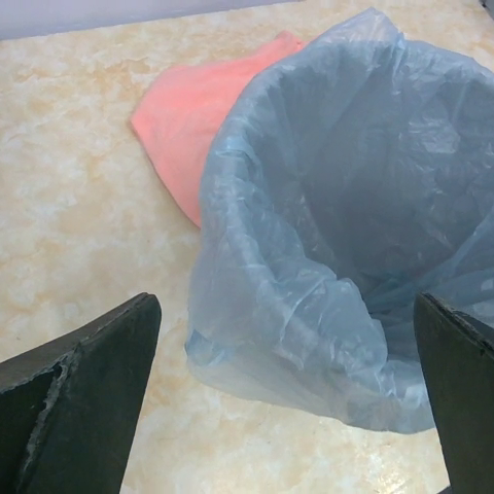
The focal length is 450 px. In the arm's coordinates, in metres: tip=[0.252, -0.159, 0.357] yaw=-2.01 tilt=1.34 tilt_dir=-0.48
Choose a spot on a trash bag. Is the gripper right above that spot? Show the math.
Trash bag: pixel (397, 184)
Going straight down, the gripper lands at: (219, 415)
Offset right in the picture ~ 0.136 m
Offset up in the picture ~ 0.183 m
Picture right, in the arm's axes = (cos(yaw), sin(yaw)) = (cos(-2.01), sin(-2.01)) = (-0.425, -0.905)
Picture up, in the arm's axes = (-sin(yaw), cos(yaw)) = (0.905, -0.425)
Move = offset right * picture right + offset up * picture up = 0.136 * (-0.425, -0.905) + 0.183 * (0.905, -0.425) = (0.108, -0.201) m
Goal = tip + move = (0.252, -0.159) + (0.108, -0.201) = (0.360, -0.360) m
Length of the move = sqrt(0.108**2 + (-0.201)**2) = 0.228 m
Lined up (within 0.02 m)? 0.228 >= 0.02, so no
